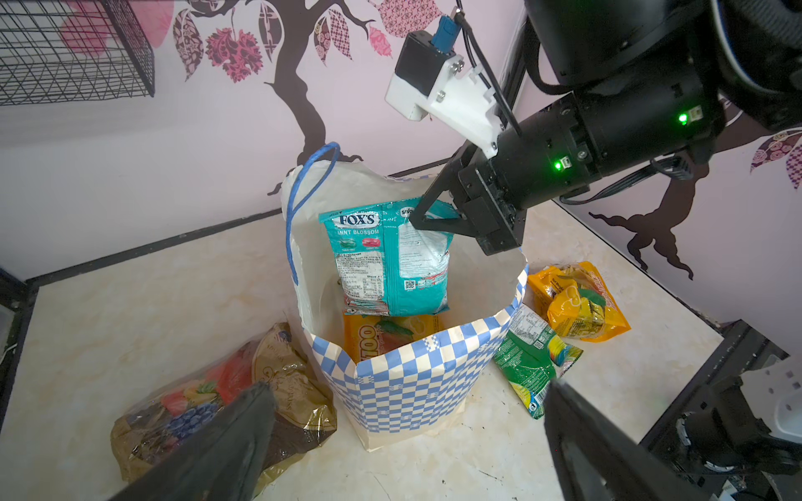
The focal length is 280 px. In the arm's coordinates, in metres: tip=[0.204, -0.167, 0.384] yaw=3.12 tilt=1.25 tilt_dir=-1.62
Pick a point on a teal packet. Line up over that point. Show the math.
Teal packet: pixel (391, 259)
Where the gripper would land: (383, 498)
Gap right in the image ≈ -0.005 m (as if seen from straight overhead; perspective puts the point's pixel right of the landing spot)
Gap up in the image ≈ 0.167 m
Image right, in the arm's axes = (cos(yaw), sin(yaw)) = (cos(3.12), sin(3.12)) = (-1.000, 0.022)
Image up, in the arm's axes = (-sin(yaw), cos(yaw)) = (-0.022, -1.000)
Move = gap right * image right + gap up * image up = -0.005 * (-1.000, 0.022) + 0.167 * (-0.022, -1.000) = (0.001, -0.167) m
Target = tip + move = (0.204, -0.167) + (0.001, -0.167) = (0.205, -0.334) m
Length of the move = sqrt(0.001^2 + (-0.167)^2) = 0.167 m
Lined up to begin with (within 0.02 m)? 0.167 >= 0.02, so no
